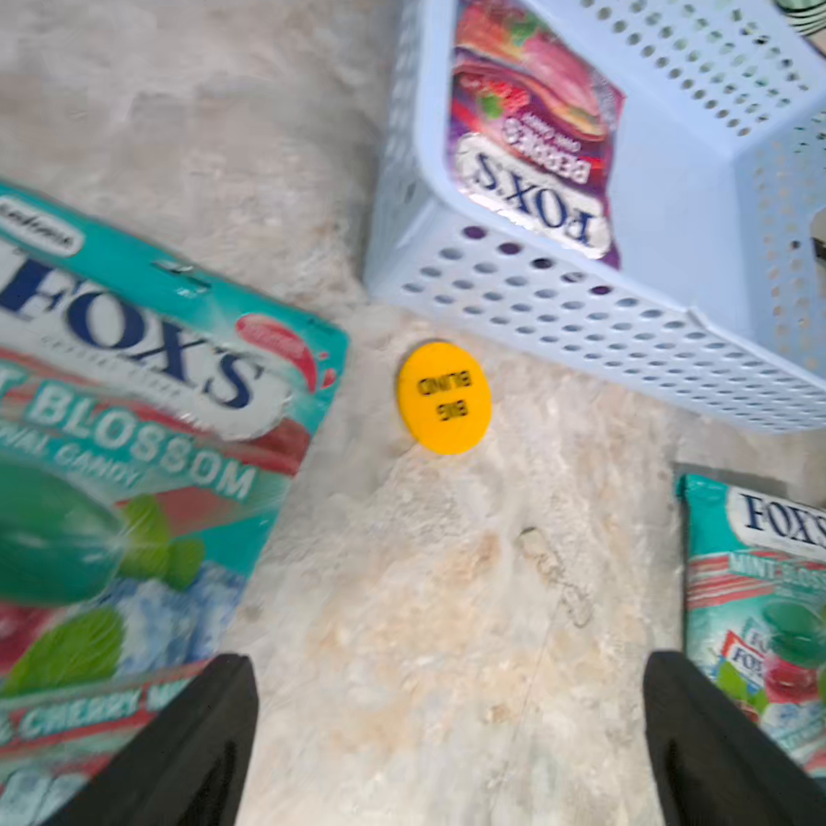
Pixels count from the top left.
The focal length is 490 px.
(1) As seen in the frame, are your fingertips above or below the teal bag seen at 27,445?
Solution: below
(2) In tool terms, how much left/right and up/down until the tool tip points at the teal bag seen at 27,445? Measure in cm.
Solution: 11.4 left; 1.9 up
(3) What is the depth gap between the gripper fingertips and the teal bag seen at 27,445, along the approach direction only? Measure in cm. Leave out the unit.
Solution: 4.9
